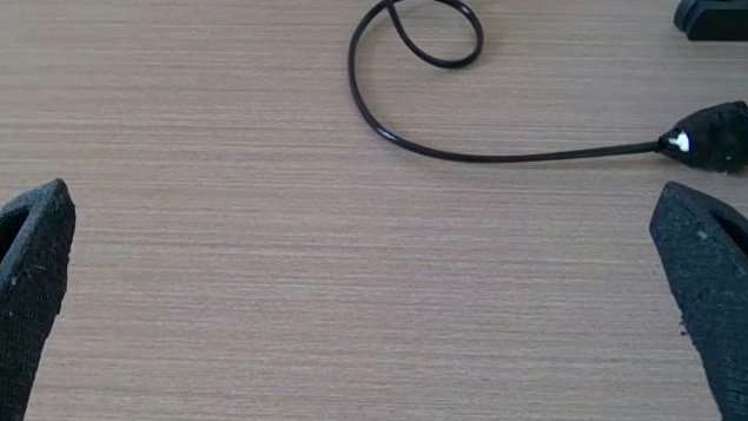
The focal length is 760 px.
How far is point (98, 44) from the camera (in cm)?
40.8
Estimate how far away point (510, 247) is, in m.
0.326
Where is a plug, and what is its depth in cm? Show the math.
Pixel: (722, 139)
Opposite edges: (711, 108), (732, 172)
Size in the image = sqrt((732 - 711)^2 + (172 - 108)^2) = 67 px
True size ≈ 3.1 cm
Distance from the camera = focal length * true size / size in the image = 760 * 3.1 / 67 = 35.2 cm
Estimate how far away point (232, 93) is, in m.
0.382
